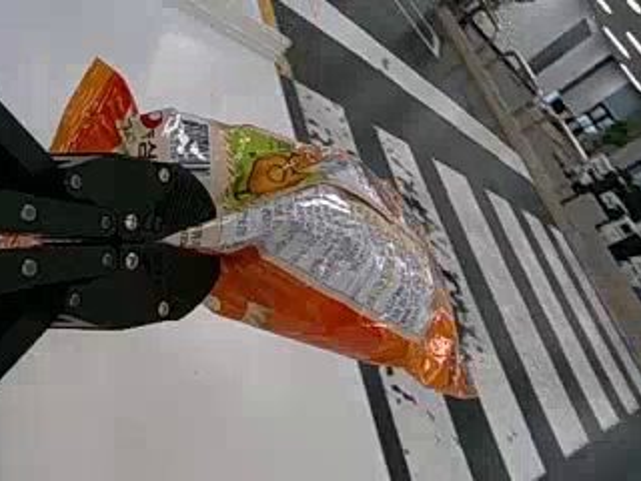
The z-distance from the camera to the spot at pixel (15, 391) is 0.3 meters.
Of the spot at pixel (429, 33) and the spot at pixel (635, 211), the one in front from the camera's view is the spot at pixel (429, 33).
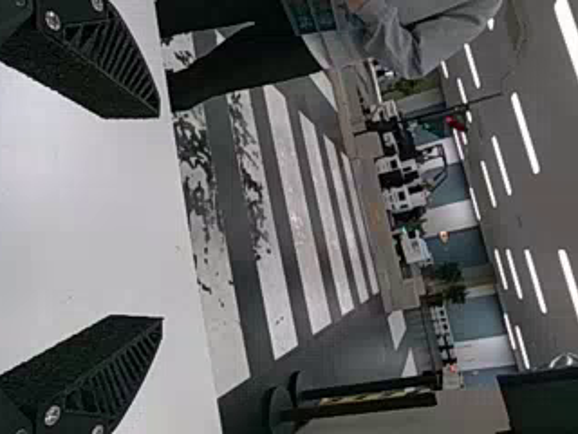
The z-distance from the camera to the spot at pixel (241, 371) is 2.0 meters.
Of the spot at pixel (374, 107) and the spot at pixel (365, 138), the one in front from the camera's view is the spot at pixel (365, 138).
